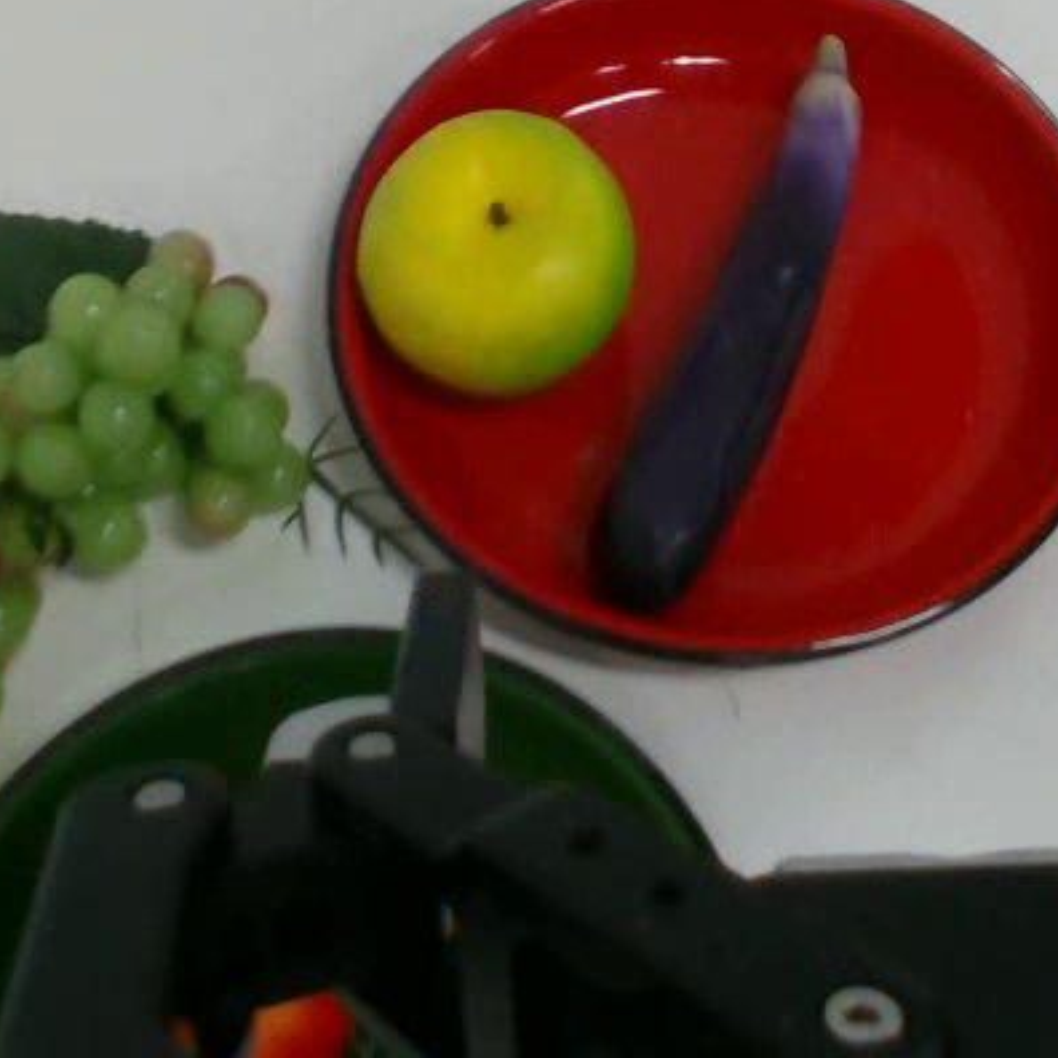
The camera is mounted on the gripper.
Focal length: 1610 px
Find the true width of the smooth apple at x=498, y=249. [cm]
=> Somewhere near 8.3 centimeters.
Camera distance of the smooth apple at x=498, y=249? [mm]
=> Roughly 458 millimeters from the viewpoint.
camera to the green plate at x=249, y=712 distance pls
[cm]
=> Looks like 45.2 centimeters.
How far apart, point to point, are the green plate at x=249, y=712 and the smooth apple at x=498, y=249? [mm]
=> Looks like 147 millimeters.
